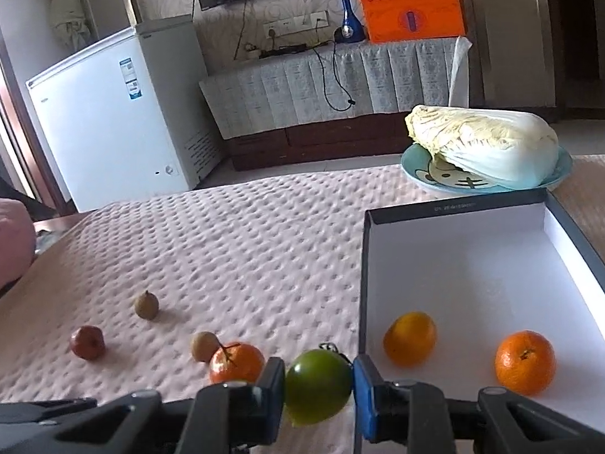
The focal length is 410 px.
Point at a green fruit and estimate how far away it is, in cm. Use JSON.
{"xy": [320, 376], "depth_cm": 13.0}
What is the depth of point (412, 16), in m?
1.421
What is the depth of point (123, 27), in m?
2.020
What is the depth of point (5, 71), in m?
1.640
